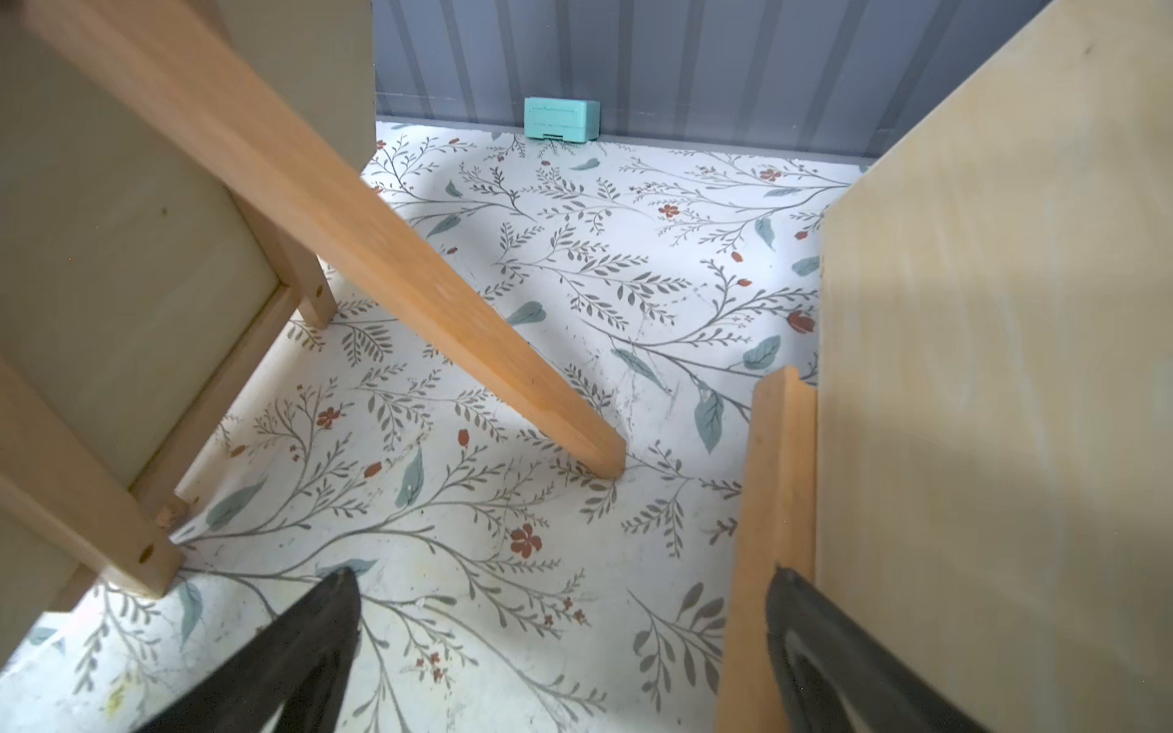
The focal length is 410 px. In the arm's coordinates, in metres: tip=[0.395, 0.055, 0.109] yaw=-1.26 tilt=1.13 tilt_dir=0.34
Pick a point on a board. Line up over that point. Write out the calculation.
Board: pixel (991, 381)
Where the gripper would land: (581, 643)
Offset right in the image ≈ 0.112 m
Offset up in the image ≈ 0.045 m
Image right, in the arm's axes = (cos(yaw), sin(yaw)) = (cos(-1.26), sin(-1.26)) = (0.306, -0.952)
Image up, in the arm's axes = (-sin(yaw), cos(yaw)) = (0.952, 0.306)
Move = offset right × image right + offset up × image up = 0.112 × (0.306, -0.952) + 0.045 × (0.952, 0.306) = (0.077, -0.093) m
Target = tip + move = (0.395, 0.055) + (0.077, -0.093) = (0.472, -0.038) m
Distance to move = √(0.077² + (-0.093)²) = 0.121 m
Already lined up (within 0.02 m)? 0.121 ≥ 0.02, so no
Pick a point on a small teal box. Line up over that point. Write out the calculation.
Small teal box: pixel (562, 119)
Where the gripper would land: (581, 643)
Offset right in the image ≈ -0.011 m
Offset up in the image ≈ 0.358 m
Image right, in the arm's axes = (cos(yaw), sin(yaw)) = (cos(-1.26), sin(-1.26)) = (0.306, -0.952)
Image up, in the arm's axes = (-sin(yaw), cos(yaw)) = (0.952, 0.306)
Move = offset right × image right + offset up × image up = -0.011 × (0.306, -0.952) + 0.358 × (0.952, 0.306) = (0.337, 0.120) m
Target = tip + move = (0.395, 0.055) + (0.337, 0.120) = (0.732, 0.175) m
Distance to move = √(0.337² + 0.120²) = 0.358 m
Already lined up (within 0.02 m)? 0.358 ≥ 0.02, so no
